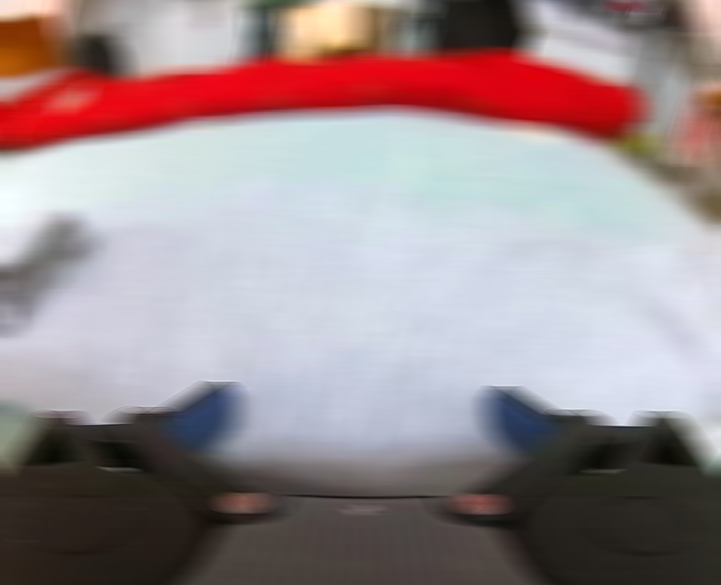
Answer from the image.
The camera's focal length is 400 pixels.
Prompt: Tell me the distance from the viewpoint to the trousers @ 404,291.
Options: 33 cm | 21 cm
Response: 21 cm

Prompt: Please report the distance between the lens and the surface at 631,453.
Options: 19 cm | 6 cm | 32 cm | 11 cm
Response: 6 cm

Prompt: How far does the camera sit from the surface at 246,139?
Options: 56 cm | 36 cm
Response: 56 cm

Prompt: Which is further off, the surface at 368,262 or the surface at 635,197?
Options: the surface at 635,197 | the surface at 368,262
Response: the surface at 635,197

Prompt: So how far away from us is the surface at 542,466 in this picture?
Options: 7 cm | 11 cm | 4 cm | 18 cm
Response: 7 cm

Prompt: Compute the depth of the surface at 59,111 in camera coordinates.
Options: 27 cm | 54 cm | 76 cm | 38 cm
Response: 76 cm

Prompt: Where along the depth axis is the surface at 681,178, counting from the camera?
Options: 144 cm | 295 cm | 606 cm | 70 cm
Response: 144 cm

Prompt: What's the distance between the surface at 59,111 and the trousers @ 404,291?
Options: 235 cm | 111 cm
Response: 111 cm

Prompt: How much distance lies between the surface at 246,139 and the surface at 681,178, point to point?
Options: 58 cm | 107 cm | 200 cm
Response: 200 cm

